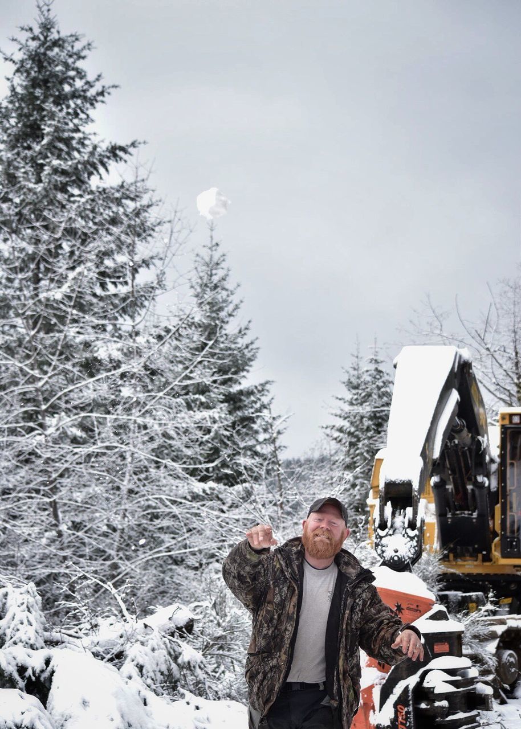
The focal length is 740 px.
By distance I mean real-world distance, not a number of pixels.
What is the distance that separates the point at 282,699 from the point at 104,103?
15.7 metres

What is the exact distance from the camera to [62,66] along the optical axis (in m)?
16.1

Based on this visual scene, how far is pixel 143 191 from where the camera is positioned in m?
14.4

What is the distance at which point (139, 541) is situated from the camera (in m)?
10.7

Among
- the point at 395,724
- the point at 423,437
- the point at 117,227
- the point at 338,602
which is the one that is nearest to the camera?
the point at 338,602

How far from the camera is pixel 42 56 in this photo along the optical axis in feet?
52.5

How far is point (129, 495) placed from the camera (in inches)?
459

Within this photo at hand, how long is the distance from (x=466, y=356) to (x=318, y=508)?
15.6 feet

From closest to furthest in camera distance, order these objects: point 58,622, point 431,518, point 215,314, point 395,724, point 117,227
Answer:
point 395,724, point 58,622, point 431,518, point 117,227, point 215,314

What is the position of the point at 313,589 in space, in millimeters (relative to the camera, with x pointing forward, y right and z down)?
(3082, 218, 930)

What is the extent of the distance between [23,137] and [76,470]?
8.26 meters

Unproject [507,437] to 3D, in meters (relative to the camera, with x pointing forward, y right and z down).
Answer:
(9.54, 3.16, 0.93)

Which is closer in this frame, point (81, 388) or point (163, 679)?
point (163, 679)

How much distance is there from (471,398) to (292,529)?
282 inches

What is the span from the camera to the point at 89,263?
39.9ft

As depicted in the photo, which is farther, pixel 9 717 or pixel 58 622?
pixel 58 622

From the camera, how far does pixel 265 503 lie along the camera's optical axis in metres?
15.3

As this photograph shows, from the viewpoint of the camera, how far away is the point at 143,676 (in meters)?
4.56

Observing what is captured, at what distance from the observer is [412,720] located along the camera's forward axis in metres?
4.64

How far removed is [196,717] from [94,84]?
590 inches

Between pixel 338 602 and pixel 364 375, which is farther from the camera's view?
pixel 364 375

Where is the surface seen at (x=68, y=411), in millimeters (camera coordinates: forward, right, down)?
(12602, -3245, 796)

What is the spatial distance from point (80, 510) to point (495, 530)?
19.9 ft
